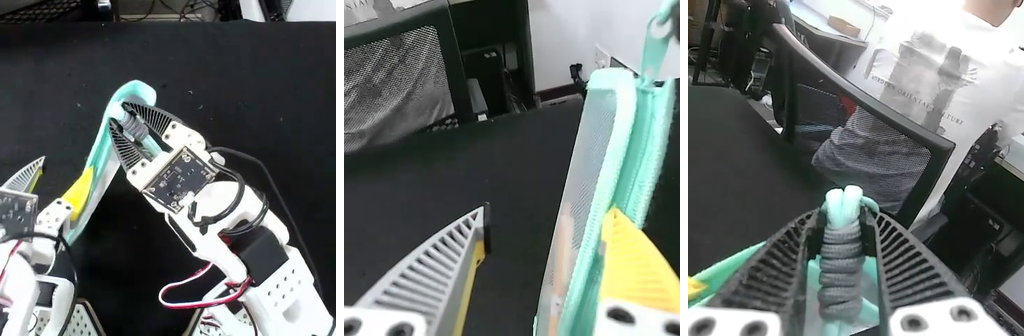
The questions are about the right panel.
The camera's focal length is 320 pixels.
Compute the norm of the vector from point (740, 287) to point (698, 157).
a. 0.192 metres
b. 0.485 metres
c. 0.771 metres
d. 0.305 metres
b. 0.485 metres

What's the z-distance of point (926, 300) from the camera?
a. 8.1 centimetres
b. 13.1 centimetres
a. 8.1 centimetres

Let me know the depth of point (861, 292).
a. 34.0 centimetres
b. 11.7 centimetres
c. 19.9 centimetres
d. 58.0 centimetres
b. 11.7 centimetres

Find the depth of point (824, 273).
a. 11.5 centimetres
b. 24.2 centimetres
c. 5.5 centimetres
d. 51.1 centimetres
a. 11.5 centimetres

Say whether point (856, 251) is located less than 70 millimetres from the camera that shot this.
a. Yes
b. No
b. No

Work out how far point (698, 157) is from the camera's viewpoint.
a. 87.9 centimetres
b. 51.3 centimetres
b. 51.3 centimetres

